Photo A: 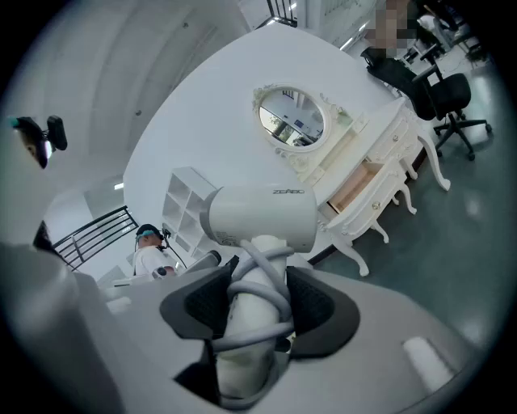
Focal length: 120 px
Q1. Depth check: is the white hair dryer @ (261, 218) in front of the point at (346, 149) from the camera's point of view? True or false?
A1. true

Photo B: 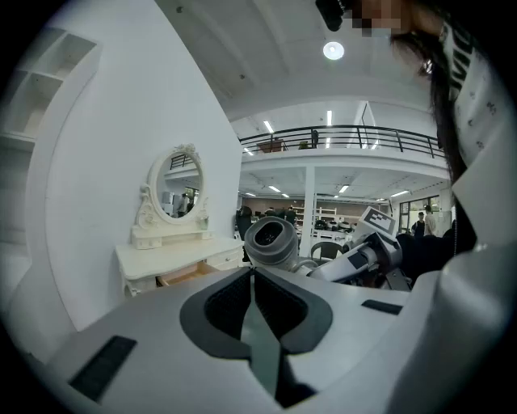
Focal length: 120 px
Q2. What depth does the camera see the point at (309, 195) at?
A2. 280.4cm

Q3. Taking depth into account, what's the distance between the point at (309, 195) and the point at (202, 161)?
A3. 249.1cm

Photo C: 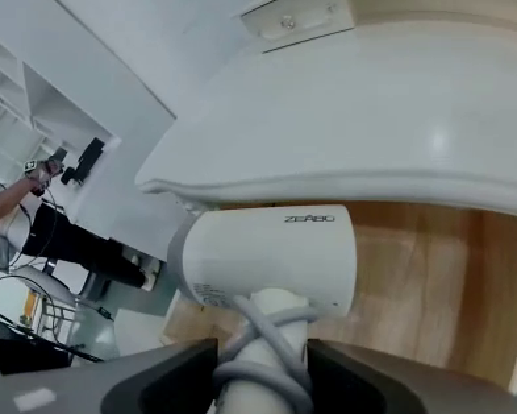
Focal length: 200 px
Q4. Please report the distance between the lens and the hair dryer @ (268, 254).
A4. 9.1cm

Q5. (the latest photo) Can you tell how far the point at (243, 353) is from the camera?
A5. 7.3cm

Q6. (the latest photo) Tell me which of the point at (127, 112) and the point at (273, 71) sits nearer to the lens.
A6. the point at (273, 71)

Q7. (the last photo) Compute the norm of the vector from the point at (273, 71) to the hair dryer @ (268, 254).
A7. 24.6cm

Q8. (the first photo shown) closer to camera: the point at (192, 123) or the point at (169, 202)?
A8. the point at (192, 123)

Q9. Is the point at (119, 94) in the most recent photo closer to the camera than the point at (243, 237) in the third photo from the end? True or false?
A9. false

